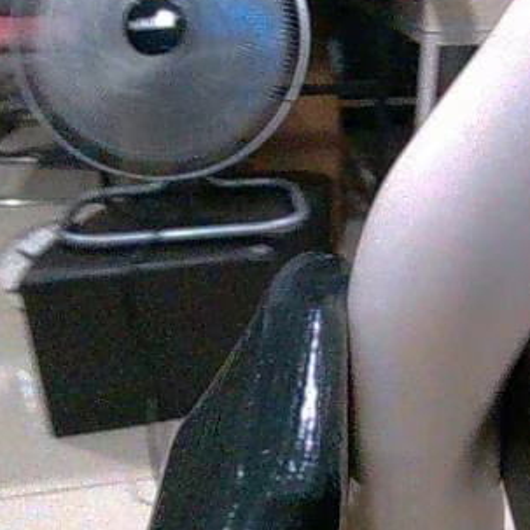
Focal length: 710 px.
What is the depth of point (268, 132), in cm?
103.5
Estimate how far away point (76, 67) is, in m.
1.012
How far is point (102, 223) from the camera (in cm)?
108.7
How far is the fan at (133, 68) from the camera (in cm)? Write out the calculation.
Real size ≈ 40.9 cm
Edges: (20, 77), (306, 56)
Size in pixels = √((306 − 20)² + (77 − 56)²) = 287 px
Depth = focal length × real size / size in pixels = 710 × 40.9 / 287 = 101.2 cm
